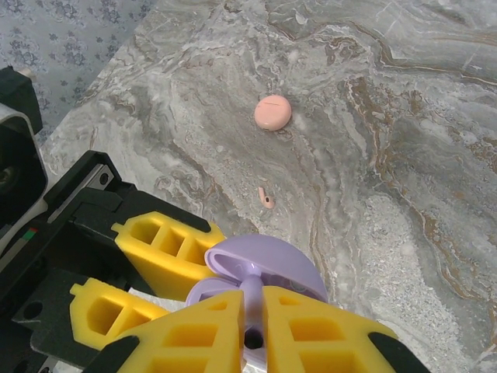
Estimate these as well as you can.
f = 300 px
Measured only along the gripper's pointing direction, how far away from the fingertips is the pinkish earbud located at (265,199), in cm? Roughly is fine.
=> 26
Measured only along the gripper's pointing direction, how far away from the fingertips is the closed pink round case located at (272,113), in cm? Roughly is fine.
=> 33
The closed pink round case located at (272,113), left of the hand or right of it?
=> right
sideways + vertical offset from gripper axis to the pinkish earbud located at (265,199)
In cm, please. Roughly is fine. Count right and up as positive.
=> [2, -10]
